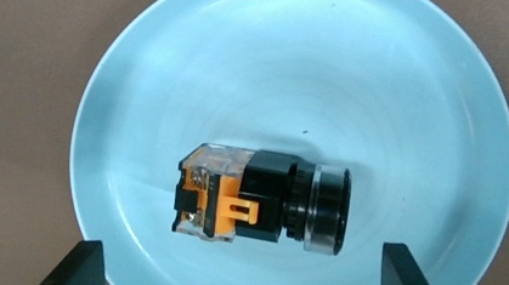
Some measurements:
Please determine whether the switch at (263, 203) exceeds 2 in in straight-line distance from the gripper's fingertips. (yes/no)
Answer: No.
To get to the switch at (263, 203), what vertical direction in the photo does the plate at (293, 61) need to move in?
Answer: Down.
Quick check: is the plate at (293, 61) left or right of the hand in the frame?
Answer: Right.
